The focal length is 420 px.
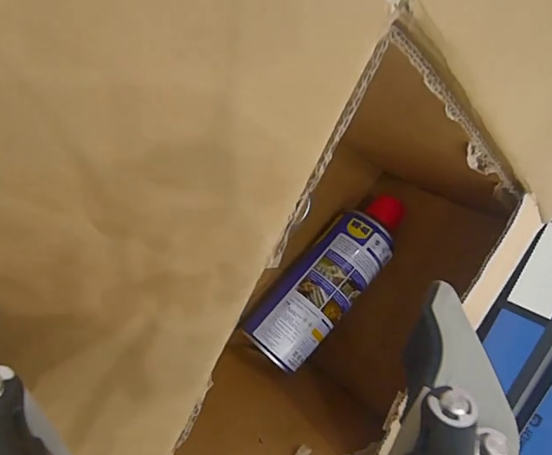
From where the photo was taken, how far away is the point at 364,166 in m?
0.436

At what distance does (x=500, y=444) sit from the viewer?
0.080 meters

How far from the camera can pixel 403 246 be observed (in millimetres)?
426

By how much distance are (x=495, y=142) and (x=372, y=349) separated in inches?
9.41

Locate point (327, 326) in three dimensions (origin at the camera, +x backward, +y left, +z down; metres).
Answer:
(-0.390, -0.048, 0.093)

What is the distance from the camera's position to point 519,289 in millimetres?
2864

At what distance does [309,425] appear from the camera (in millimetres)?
320

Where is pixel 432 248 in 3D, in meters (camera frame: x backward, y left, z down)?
(-0.408, -0.147, 0.021)

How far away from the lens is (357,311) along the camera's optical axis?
1.395 feet

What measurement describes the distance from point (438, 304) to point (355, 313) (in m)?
0.326

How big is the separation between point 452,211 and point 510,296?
112.84 inches

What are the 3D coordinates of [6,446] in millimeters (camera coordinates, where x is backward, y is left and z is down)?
(-63, 47, 38)

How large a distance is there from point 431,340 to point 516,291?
320.8 cm

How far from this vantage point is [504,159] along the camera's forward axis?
9.89 inches

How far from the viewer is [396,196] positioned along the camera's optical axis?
0.447 metres

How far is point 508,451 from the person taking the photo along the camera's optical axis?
3.17 inches
